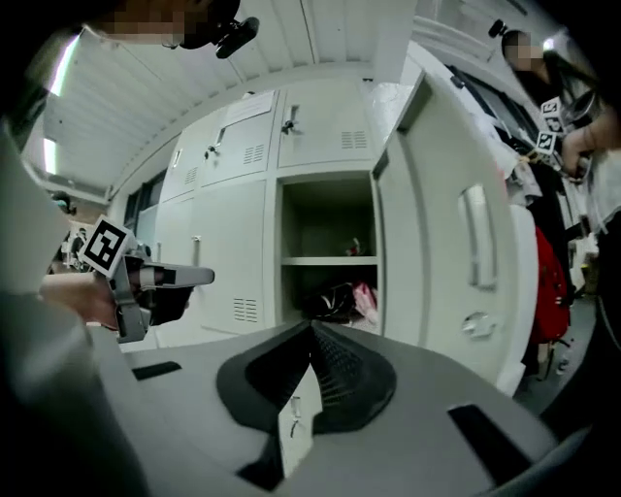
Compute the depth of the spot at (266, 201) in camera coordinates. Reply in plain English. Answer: The camera depth at the spot at (266, 201) is 35.7 cm.
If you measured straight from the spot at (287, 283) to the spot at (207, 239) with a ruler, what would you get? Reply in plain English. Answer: The direct distance between the spot at (287, 283) and the spot at (207, 239) works out to 27.2 cm.
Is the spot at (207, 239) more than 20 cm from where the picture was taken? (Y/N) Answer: Y.
